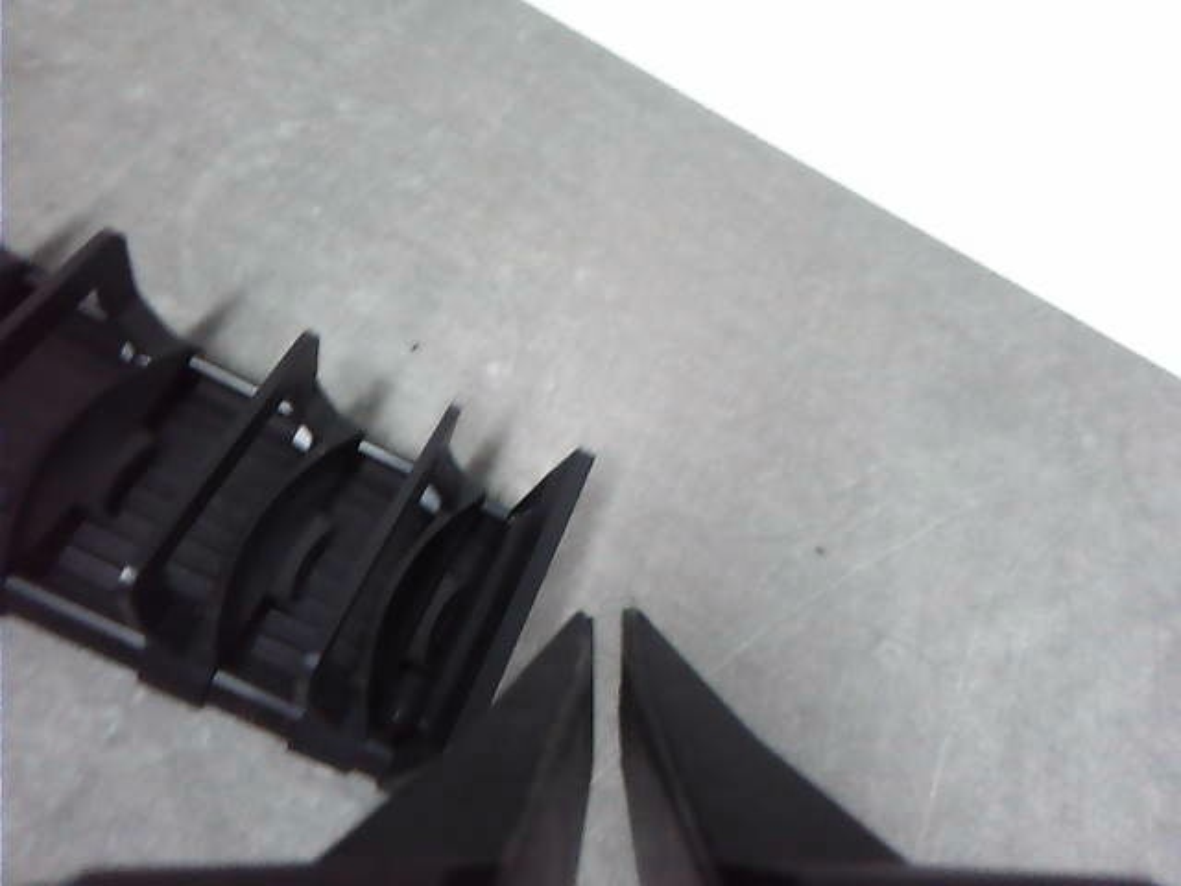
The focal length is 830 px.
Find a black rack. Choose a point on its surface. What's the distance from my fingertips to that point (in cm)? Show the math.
Where the fingertips would meet: at (611, 640), depth ~ 12.3 cm
Black rack: at (244, 543), depth ~ 28.6 cm
Ahead = object depth - fingertip depth = 28.6 - 12.3 = 16.3 cm
Right of the fingertips ~ -12.4 cm
Down from the fingertips ~ 0.6 cm
Distance = sqrt(ahead**2 + right**2 + down**2) = sqrt(16.3**2 + (-12.4)**2 + 0.6**2) = 20.5 cm
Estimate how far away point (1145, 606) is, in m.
0.492
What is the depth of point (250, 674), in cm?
28.6
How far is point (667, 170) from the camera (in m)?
0.521
